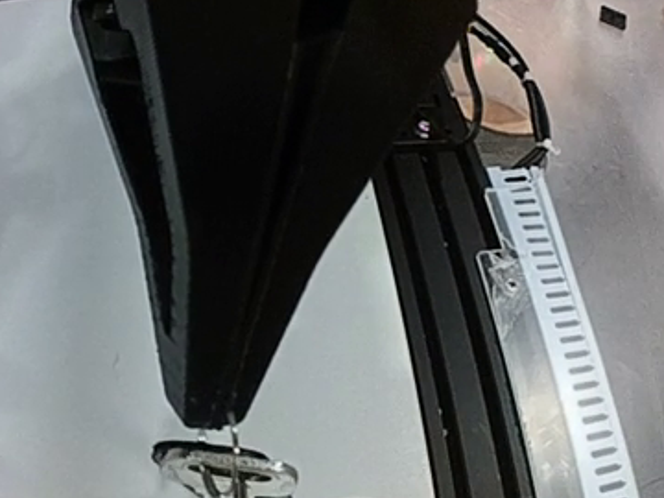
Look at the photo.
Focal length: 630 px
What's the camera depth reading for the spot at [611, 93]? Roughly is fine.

roughly 54 centimetres

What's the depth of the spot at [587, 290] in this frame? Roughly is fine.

roughly 42 centimetres

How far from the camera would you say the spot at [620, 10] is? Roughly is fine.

roughly 62 centimetres

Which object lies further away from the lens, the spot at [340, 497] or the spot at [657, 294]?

the spot at [657, 294]

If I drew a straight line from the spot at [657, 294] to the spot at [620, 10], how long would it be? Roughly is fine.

roughly 37 centimetres

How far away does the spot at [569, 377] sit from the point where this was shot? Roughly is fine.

roughly 38 centimetres

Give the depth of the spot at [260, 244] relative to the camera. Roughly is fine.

roughly 8 centimetres

